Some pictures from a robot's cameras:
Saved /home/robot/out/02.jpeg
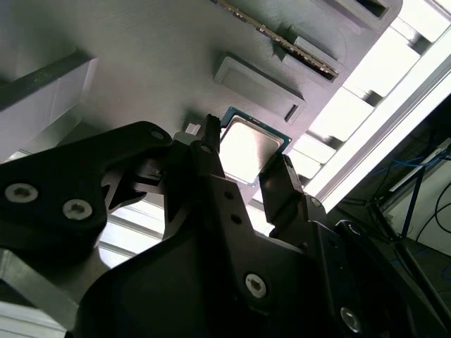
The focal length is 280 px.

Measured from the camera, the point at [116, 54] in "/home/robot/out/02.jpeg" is 0.168 meters away.
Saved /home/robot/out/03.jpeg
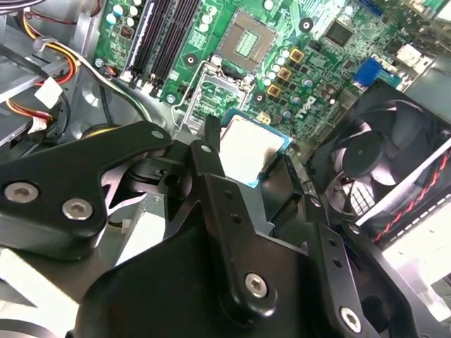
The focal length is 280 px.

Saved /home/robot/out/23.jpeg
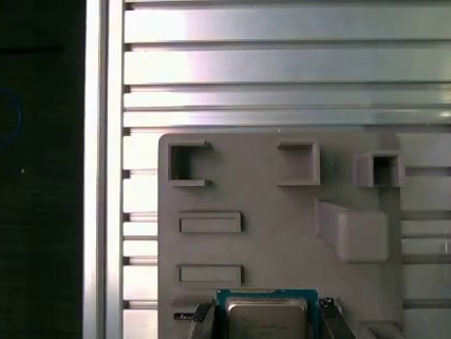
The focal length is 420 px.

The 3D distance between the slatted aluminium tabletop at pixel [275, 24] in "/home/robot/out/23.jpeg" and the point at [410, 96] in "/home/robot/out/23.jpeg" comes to 0.142 meters.
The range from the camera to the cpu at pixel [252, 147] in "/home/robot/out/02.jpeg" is 0.153 meters.
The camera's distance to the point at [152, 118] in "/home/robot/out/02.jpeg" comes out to 0.192 meters.
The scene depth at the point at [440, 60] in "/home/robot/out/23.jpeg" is 0.374 meters.
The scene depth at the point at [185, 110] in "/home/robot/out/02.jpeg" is 0.188 meters.
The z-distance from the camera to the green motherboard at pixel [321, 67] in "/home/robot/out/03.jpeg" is 0.259 meters.
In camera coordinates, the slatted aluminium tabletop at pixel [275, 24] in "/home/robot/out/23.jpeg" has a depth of 0.386 meters.
